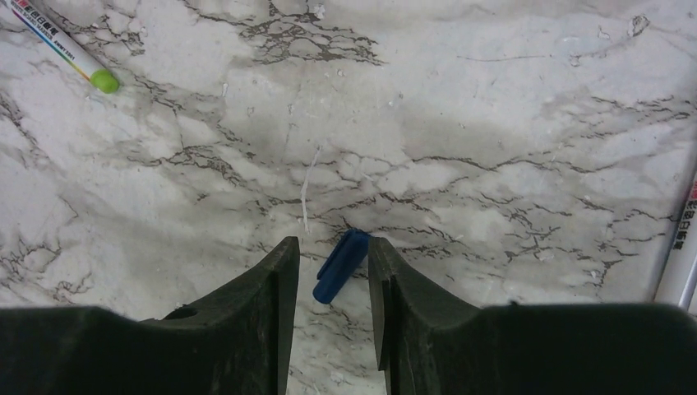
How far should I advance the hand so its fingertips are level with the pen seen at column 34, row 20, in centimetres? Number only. 11.1
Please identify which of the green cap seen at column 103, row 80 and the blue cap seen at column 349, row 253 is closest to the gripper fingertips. blue cap
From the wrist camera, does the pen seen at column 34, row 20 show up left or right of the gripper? left
